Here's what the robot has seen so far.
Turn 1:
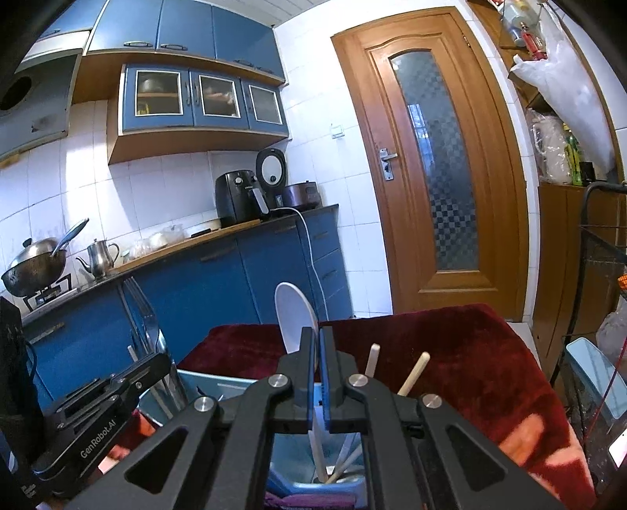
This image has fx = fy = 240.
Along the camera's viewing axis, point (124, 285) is 20.6 inches out.
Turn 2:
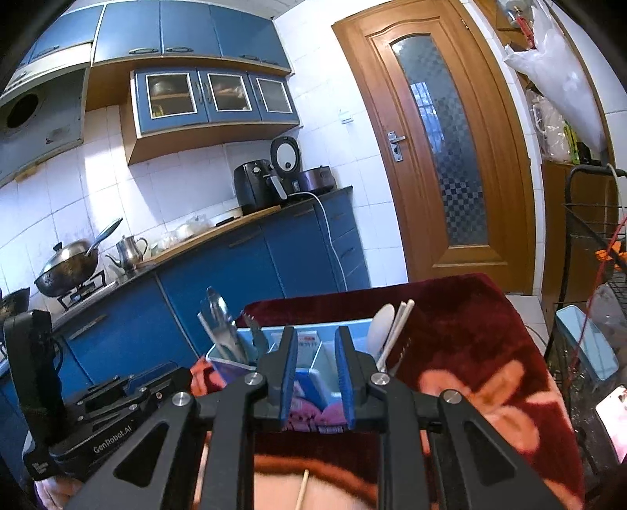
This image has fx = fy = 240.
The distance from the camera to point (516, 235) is 38.5 inches.
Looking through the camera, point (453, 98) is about 34.0 inches away.
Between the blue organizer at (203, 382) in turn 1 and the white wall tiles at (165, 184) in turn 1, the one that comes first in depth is the blue organizer.
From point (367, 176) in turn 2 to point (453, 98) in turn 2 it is 29.3 inches.
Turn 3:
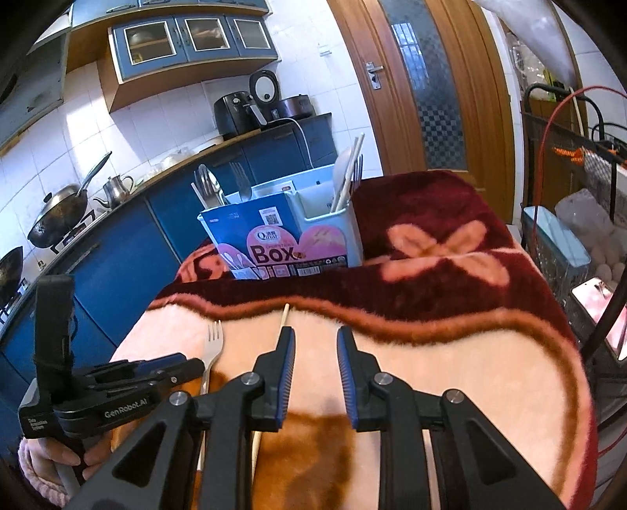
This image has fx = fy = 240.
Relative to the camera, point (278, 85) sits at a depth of 51.5 inches.
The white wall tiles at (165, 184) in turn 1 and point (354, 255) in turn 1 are 47.7 inches apart.
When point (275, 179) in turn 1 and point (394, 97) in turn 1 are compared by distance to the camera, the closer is point (394, 97) in turn 1.
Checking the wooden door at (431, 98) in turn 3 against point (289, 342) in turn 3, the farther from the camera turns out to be the wooden door at (431, 98) in turn 3.
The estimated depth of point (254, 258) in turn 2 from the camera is 37.0 inches.
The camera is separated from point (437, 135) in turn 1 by 38.7 inches.
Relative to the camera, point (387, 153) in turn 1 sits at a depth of 45.7 inches.
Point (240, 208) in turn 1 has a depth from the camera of 43.8 inches.
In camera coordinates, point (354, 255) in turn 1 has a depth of 59.9 inches.
